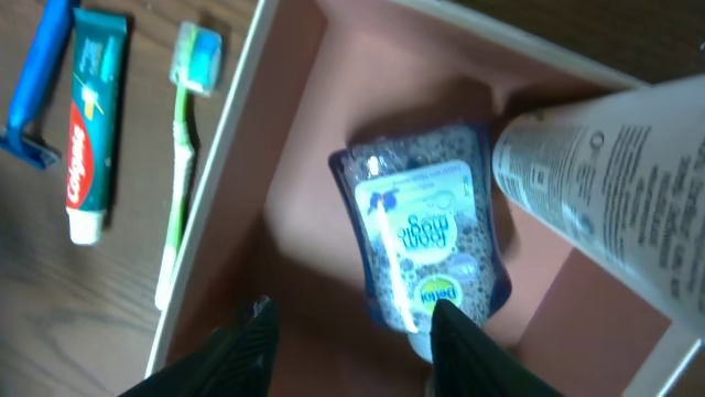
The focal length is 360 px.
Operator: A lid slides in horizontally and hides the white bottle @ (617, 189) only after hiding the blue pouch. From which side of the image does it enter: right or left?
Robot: Left
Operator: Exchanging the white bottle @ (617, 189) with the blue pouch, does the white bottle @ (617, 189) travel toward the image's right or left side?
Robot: Left
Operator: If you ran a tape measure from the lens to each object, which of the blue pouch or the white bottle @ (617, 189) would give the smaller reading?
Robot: The white bottle
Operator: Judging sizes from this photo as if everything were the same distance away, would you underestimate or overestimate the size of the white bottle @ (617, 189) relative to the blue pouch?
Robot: Overestimate
